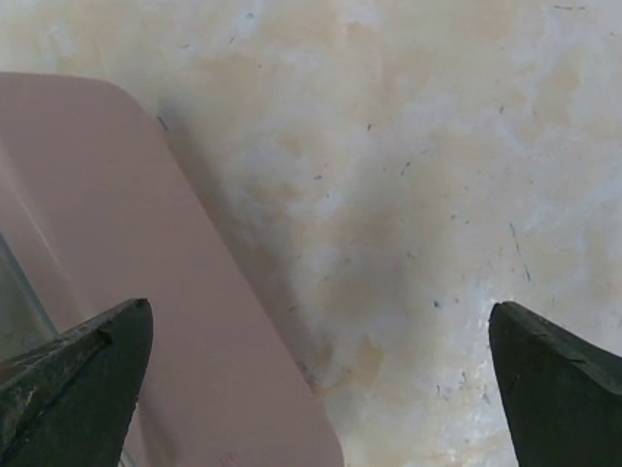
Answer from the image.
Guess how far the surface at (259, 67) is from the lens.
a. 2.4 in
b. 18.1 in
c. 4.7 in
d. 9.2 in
d. 9.2 in
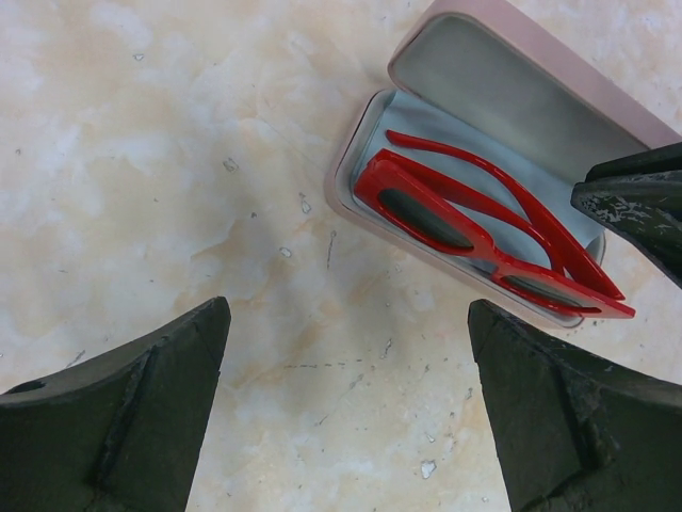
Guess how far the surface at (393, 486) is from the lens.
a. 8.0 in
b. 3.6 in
a. 8.0 in
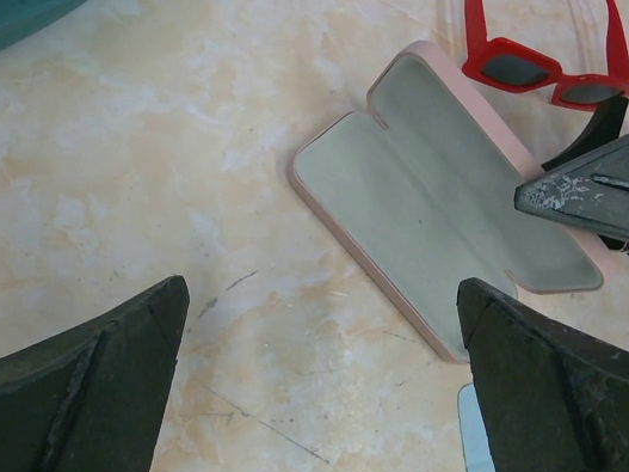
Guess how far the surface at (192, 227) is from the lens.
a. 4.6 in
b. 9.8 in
b. 9.8 in
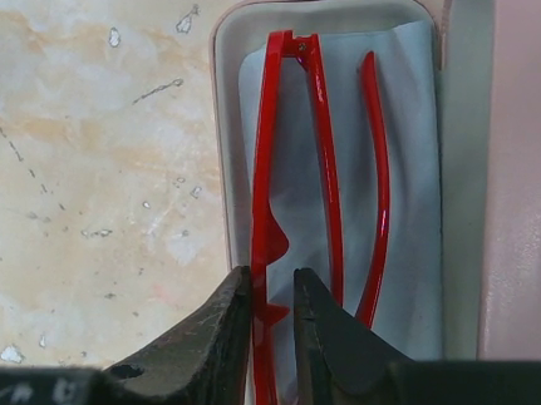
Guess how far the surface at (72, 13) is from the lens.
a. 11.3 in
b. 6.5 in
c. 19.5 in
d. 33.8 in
b. 6.5 in
